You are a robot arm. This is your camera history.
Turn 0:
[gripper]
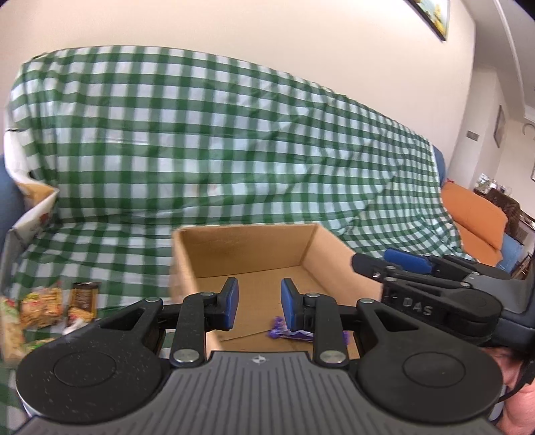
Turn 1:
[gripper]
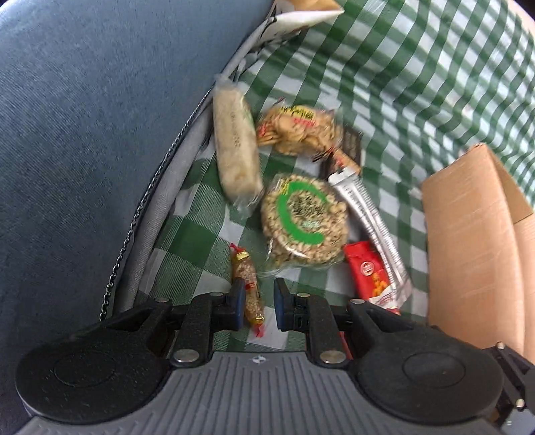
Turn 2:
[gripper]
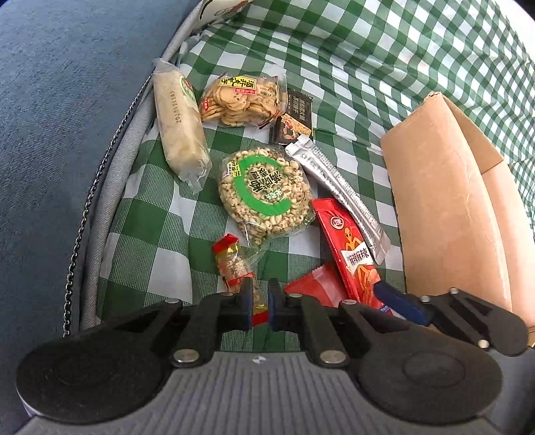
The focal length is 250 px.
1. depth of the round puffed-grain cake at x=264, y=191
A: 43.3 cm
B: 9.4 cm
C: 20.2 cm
C
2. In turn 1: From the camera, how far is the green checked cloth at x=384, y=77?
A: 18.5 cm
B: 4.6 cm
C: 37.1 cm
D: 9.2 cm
C
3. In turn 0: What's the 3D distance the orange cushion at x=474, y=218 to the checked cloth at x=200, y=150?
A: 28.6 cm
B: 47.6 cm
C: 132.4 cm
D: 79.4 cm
C
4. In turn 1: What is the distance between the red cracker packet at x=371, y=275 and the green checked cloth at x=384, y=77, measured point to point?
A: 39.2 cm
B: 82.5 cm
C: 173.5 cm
A
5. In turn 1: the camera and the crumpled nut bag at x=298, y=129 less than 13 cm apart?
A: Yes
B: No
B
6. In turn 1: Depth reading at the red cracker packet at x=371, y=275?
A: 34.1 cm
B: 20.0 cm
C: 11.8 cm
B
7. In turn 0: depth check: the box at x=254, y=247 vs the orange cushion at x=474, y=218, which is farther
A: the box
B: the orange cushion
B
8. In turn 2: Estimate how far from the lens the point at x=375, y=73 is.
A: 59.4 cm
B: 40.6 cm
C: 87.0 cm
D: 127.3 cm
B
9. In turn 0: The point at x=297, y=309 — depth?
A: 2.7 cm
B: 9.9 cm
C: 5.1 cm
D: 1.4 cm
B
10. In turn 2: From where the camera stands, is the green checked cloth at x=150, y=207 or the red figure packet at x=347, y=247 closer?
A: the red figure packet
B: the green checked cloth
B
